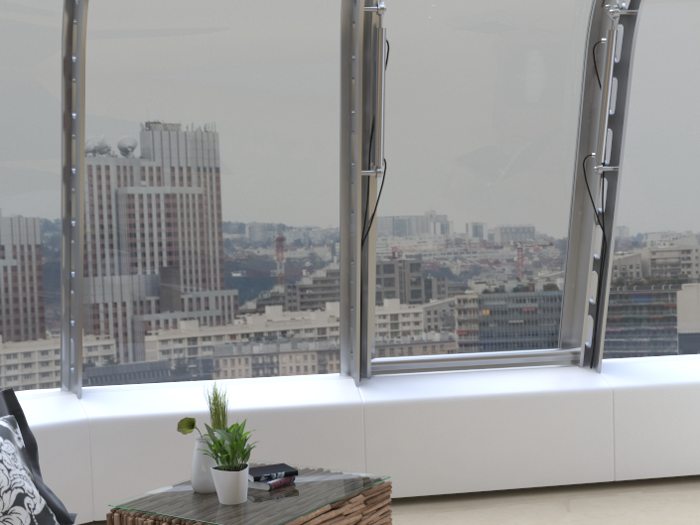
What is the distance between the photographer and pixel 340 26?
500cm

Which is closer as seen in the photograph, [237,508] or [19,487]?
[19,487]

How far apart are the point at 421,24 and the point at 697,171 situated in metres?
2.02

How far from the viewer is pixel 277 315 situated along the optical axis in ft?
17.8

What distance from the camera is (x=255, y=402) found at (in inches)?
200

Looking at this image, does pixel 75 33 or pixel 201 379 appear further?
pixel 201 379

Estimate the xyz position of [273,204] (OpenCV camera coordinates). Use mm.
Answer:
(-451, -338, 5240)

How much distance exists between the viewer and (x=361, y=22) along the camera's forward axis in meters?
4.69

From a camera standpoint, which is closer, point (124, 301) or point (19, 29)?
point (19, 29)

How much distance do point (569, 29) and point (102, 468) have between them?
3.67 meters

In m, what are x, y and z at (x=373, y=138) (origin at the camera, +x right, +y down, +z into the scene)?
(0.13, -0.69, 4.93)

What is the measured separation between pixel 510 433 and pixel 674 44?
99.7 inches

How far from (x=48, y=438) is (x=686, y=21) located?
4.36 meters

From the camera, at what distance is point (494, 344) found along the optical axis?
224 inches

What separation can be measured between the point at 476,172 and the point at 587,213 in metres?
0.74

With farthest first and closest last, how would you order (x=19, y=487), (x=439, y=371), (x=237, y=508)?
(x=439, y=371), (x=237, y=508), (x=19, y=487)

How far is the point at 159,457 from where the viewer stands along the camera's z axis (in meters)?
4.94

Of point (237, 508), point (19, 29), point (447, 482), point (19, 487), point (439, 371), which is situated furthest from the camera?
point (439, 371)

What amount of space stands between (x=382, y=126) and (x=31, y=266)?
83.9 inches

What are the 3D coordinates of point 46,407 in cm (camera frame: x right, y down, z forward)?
(-170, 81, 494)

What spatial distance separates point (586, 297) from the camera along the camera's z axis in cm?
544

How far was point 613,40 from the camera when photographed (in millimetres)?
4937

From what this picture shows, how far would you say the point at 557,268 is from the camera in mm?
5607
